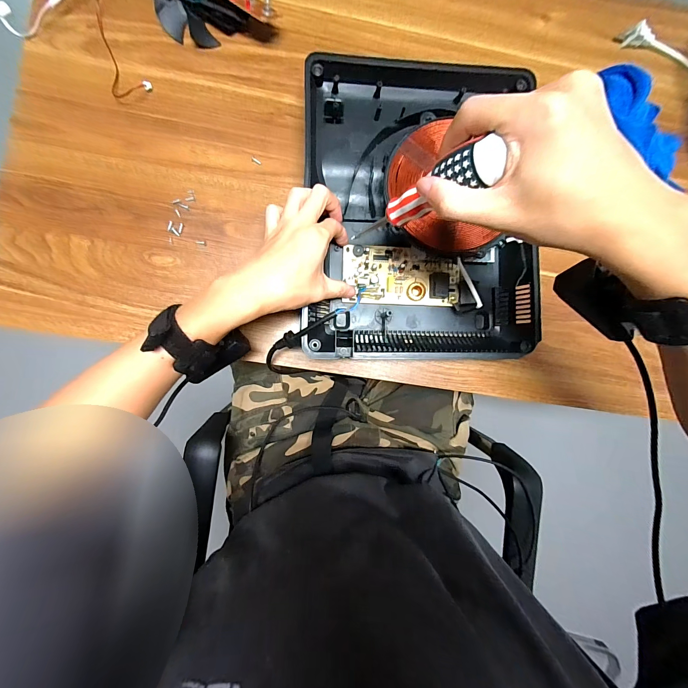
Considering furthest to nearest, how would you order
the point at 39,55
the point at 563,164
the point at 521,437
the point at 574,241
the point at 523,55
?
the point at 521,437 > the point at 523,55 > the point at 39,55 > the point at 574,241 > the point at 563,164

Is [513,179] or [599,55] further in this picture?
[599,55]

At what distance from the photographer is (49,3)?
35.8 cm

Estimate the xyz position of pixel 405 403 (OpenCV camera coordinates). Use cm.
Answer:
(11.7, 11.4, 59.7)

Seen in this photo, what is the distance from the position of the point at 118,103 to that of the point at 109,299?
9.52 inches

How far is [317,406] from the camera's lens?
0.579m

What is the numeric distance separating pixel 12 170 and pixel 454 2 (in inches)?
23.95

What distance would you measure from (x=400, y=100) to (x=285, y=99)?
0.148 meters

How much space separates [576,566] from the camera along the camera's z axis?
42.7 cm

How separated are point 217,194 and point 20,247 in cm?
23.9

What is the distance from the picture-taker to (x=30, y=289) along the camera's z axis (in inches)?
14.31

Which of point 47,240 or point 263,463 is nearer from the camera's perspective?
point 47,240

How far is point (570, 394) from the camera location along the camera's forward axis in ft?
1.411

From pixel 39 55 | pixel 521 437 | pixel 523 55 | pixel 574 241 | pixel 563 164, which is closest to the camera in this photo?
pixel 563 164

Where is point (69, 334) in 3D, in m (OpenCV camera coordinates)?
(-0.329, -0.010, 0.367)

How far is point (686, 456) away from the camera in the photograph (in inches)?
11.10

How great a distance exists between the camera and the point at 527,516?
49.3 centimetres

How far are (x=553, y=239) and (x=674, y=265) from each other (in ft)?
0.206

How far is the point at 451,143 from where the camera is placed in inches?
8.18

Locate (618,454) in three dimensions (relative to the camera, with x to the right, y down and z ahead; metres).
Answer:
(0.349, 0.141, 0.406)

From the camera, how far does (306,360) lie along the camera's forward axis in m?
0.396

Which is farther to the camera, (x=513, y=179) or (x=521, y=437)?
(x=521, y=437)

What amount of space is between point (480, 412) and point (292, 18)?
70.8 centimetres
